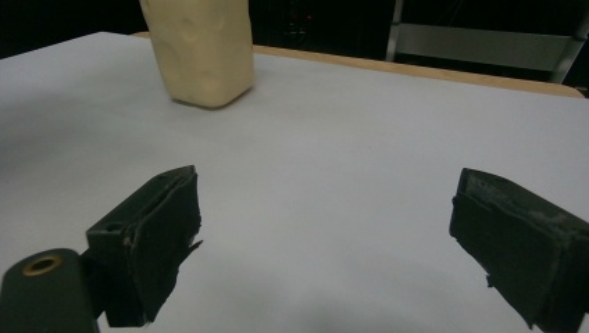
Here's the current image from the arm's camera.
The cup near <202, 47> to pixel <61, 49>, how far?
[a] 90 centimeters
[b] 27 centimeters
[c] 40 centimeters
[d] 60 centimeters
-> [c] 40 centimeters
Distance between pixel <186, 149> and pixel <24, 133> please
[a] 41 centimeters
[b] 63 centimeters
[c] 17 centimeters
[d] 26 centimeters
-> [c] 17 centimeters
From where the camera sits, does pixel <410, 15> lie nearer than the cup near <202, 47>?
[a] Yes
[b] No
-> [b] No
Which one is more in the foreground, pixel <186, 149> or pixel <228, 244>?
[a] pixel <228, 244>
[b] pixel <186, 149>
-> [a] pixel <228, 244>
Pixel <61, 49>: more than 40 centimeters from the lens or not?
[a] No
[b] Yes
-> [b] Yes
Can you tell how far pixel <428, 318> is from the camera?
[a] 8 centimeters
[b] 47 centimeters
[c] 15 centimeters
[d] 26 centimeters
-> [c] 15 centimeters
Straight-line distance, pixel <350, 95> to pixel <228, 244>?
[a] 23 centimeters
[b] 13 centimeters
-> [a] 23 centimeters
